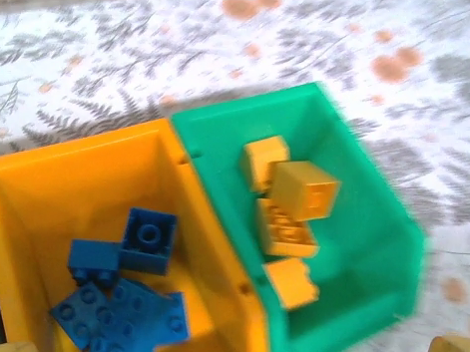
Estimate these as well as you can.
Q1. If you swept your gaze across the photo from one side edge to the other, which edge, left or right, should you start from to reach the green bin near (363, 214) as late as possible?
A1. Left

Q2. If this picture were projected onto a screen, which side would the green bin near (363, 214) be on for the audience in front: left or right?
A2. Right

